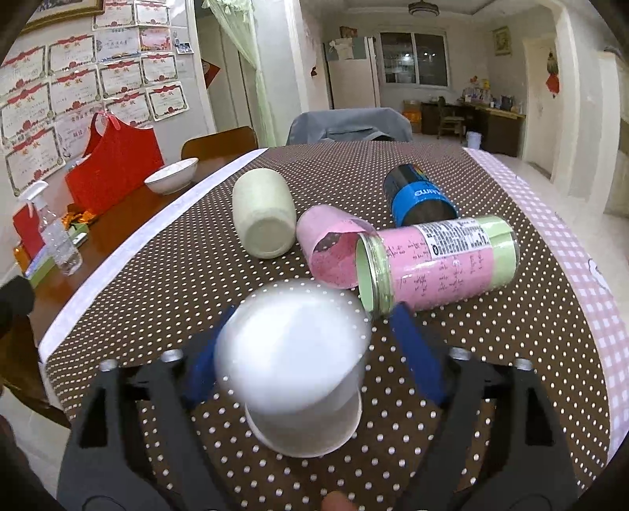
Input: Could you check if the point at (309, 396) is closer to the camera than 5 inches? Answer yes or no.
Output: yes
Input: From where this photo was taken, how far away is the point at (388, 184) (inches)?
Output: about 11.3 inches
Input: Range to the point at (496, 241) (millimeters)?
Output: about 150 millimeters
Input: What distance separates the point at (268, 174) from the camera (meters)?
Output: about 0.292 meters
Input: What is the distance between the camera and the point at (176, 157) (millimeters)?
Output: about 1165 millimeters
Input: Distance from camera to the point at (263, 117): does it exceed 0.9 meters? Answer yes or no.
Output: yes
